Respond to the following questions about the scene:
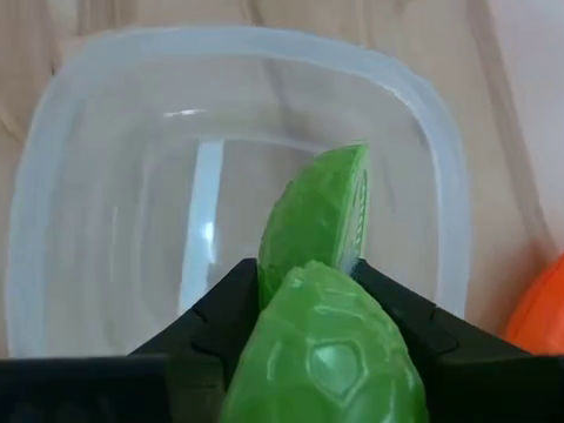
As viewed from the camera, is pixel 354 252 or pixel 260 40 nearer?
pixel 354 252

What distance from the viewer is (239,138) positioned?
0.615ft

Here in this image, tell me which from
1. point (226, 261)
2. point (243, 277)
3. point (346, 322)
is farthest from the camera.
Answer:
point (226, 261)

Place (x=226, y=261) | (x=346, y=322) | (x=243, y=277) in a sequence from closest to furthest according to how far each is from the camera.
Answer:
(x=346, y=322)
(x=243, y=277)
(x=226, y=261)

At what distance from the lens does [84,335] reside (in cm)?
18.6

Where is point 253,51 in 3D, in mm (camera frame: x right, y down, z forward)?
(-14, -80, 192)

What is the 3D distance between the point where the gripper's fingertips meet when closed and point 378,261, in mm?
97

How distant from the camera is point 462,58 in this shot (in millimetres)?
202

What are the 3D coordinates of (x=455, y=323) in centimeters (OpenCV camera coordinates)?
(3.1, 2.0, 7.0)

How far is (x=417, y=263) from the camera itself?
0.650ft

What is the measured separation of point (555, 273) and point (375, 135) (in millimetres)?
113

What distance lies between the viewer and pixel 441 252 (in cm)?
19.9

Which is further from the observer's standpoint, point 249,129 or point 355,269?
point 249,129

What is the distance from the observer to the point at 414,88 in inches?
7.87

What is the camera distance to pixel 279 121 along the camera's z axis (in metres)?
0.190

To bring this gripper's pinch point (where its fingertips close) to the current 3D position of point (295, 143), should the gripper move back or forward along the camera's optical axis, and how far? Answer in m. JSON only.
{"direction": "forward", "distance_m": 0.080}

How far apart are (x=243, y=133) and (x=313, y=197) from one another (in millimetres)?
105

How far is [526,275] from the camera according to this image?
0.203 metres

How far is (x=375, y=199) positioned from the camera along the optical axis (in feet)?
0.647

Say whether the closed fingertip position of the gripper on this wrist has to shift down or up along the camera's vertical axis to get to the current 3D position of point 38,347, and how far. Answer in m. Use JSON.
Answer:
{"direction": "down", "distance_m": 0.049}

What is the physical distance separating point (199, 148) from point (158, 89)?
3.6 cm

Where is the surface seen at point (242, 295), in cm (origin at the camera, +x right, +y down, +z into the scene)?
(-0.8, 1.8, 8.0)

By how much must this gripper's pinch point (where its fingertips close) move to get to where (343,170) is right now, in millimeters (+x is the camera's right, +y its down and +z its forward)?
(7, -28, -14)

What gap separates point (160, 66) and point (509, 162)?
7.31 inches

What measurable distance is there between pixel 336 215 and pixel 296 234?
1.0cm

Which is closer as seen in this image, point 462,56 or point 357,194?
point 357,194

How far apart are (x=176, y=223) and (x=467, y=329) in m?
0.145
